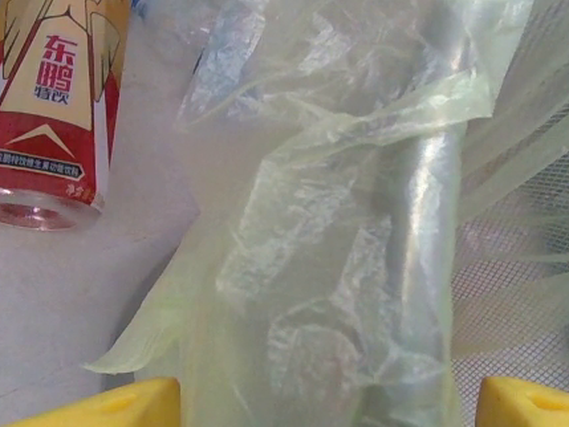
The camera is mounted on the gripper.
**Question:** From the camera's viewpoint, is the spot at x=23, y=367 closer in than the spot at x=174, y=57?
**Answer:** yep

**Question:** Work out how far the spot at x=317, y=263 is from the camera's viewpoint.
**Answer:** ~8.0 cm

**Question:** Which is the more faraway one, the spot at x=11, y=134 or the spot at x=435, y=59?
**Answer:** the spot at x=11, y=134

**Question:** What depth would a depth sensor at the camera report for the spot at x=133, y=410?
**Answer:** ~7.8 cm

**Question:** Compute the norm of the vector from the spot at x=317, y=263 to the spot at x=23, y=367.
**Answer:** ~25.6 cm

